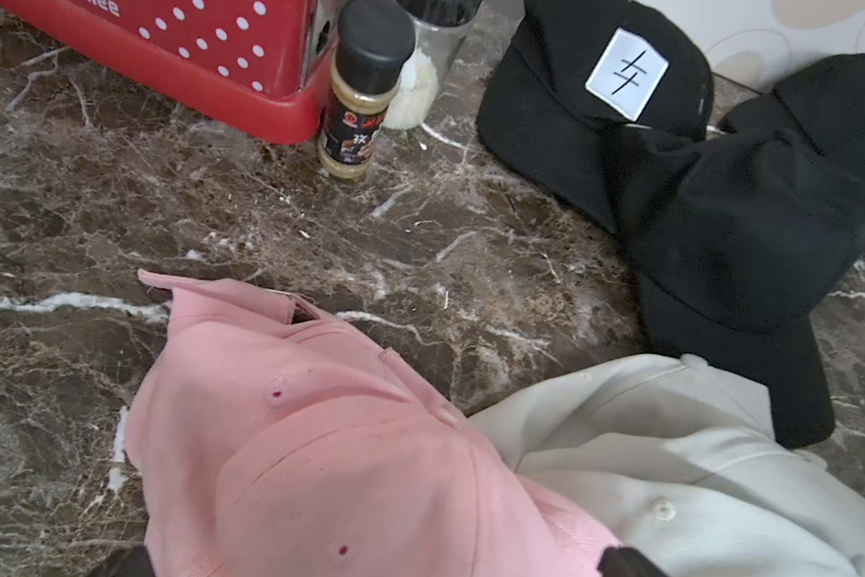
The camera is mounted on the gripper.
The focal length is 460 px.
Question: I'm about to grab the tag at pixel <629, 71>. How wide is it?
Answer: 4.9 centimetres

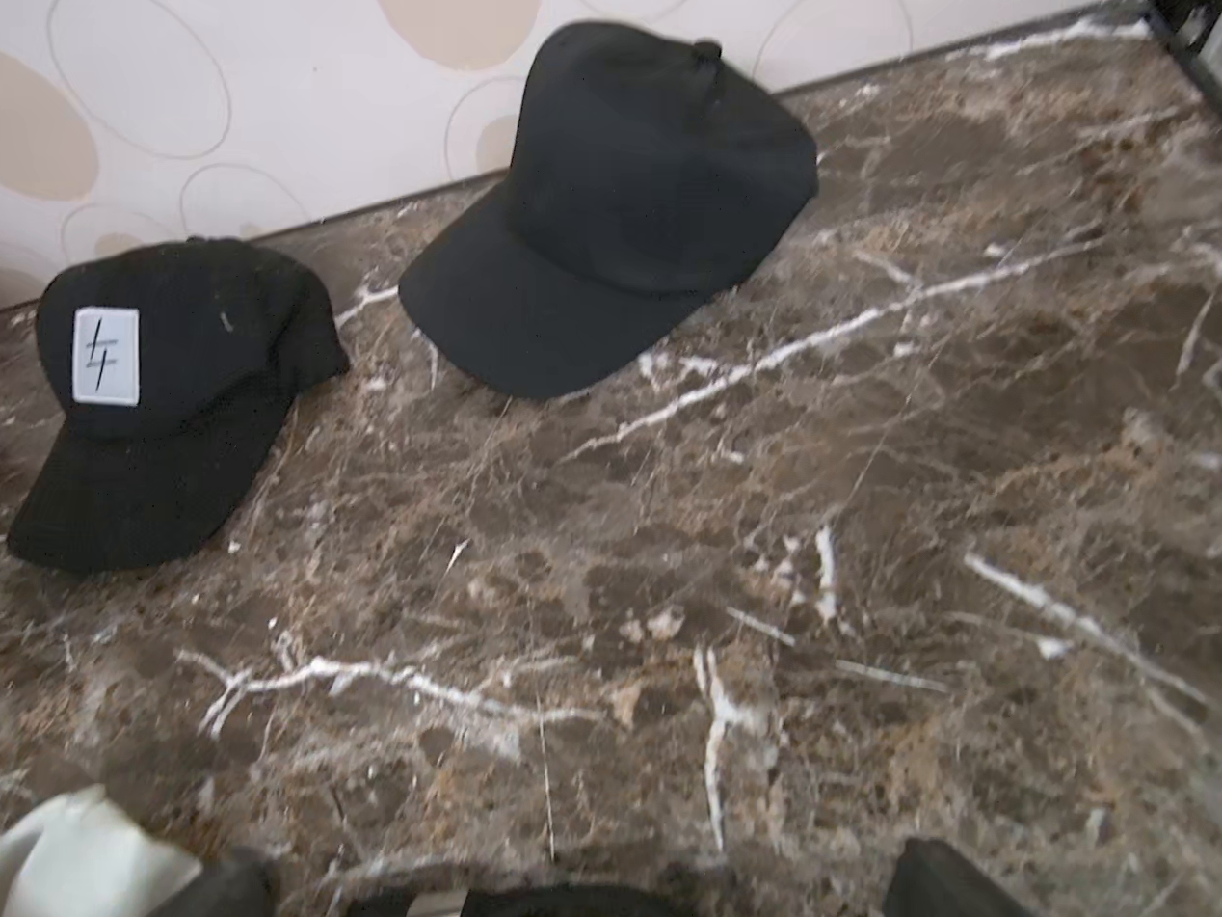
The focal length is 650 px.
Question: I'm about to grab the black baseball cap at pixel <662, 177>. How wide is it?
Answer: 13.4 centimetres

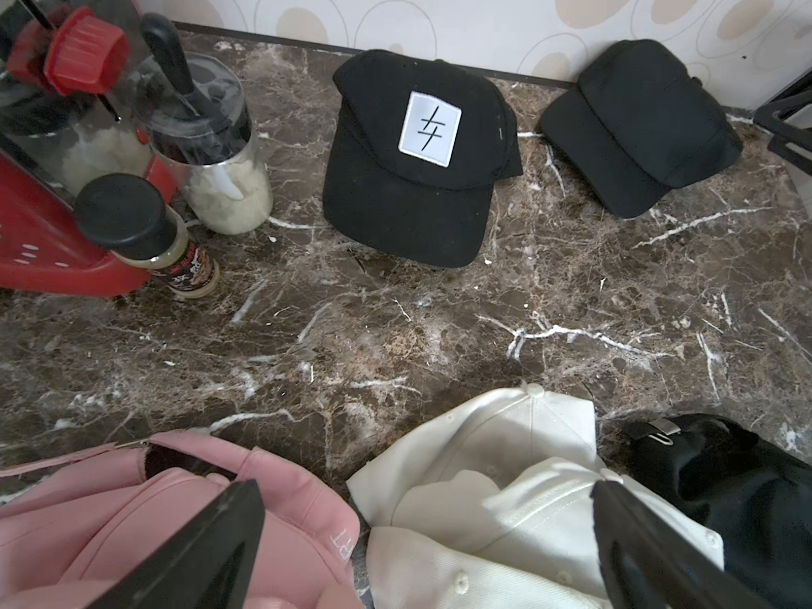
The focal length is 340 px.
Question: I'm about to grab the black cap at pixel <639, 128>. How wide is it?
Answer: 16.3 centimetres

